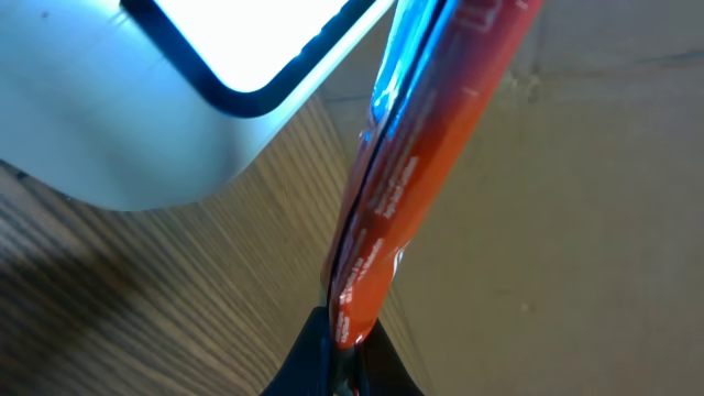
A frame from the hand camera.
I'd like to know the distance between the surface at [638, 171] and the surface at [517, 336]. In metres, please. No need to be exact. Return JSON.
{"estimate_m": 0.18}
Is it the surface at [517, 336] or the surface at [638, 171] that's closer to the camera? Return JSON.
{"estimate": "surface at [638, 171]"}
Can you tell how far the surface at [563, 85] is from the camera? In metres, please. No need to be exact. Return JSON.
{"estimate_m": 0.17}
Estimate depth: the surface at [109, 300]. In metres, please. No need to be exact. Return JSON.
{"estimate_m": 0.12}
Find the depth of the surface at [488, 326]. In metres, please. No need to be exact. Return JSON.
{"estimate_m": 0.31}
